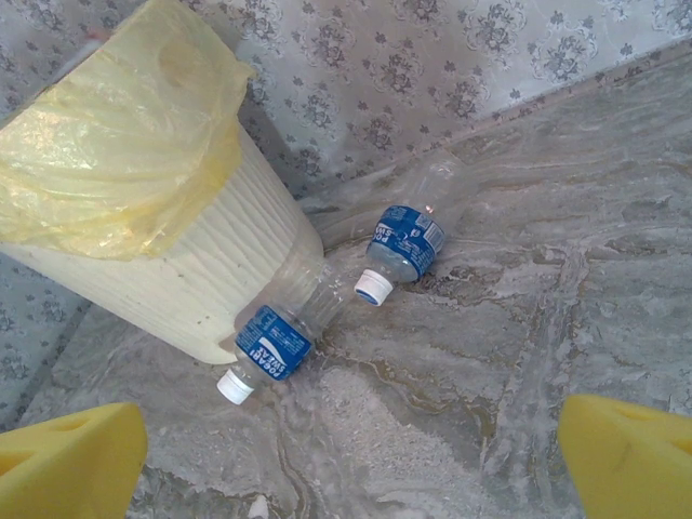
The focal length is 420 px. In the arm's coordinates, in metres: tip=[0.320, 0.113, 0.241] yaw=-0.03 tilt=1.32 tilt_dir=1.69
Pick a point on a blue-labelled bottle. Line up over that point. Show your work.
Blue-labelled bottle: pixel (276, 341)
Going straight down, the gripper lands: below the picture
Error right in the picture ≈ -0.170 m
Error up in the picture ≈ 0.191 m
Picture right, in the arm's axes = (cos(yaw), sin(yaw)) = (cos(-0.03), sin(-0.03)) = (1.000, -0.030)
Picture up, in the arm's axes = (-sin(yaw), cos(yaw)) = (0.030, 1.000)
Move = error right × picture right + error up × picture up = -0.170 × (1.000, -0.030) + 0.191 × (0.030, 1.000) = (-0.164, 0.196) m
New position = tip + move = (0.320, 0.113) + (-0.164, 0.196) = (0.156, 0.309) m
Length of the move = √((-0.164)² + 0.196²) = 0.256 m
Lined up before moving (within 0.02 m)? 0.256 ≥ 0.02, so no
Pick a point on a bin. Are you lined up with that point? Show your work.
Bin: pixel (184, 270)
Going straight down, the gripper lands: below the picture
Error right in the picture ≈ -0.208 m
Error up in the picture ≈ 0.224 m
Picture right, in the arm's axes = (cos(yaw), sin(yaw)) = (cos(-0.03), sin(-0.03)) = (1.000, -0.030)
Picture up, in the arm's axes = (-sin(yaw), cos(yaw)) = (0.030, 1.000)
Move = error right × picture right + error up × picture up = -0.208 × (1.000, -0.030) + 0.224 × (0.030, 1.000) = (-0.201, 0.230) m
New position = tip + move = (0.320, 0.113) + (-0.201, 0.230) = (0.119, 0.343) m
Length of the move = √((-0.201)² + 0.230²) = 0.305 m
Lined up (within 0.02 m)? 0.305 ≥ 0.02, so no
